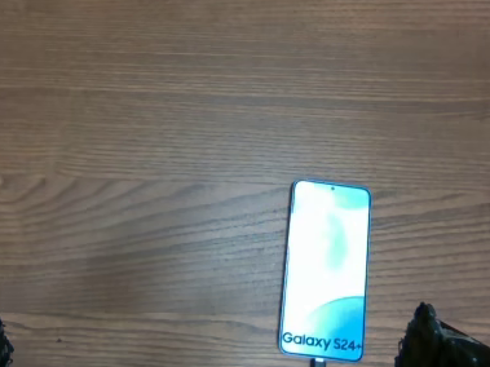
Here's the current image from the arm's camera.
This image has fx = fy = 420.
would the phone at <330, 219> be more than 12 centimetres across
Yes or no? No.
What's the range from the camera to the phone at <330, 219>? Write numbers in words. Thirty-nine centimetres.
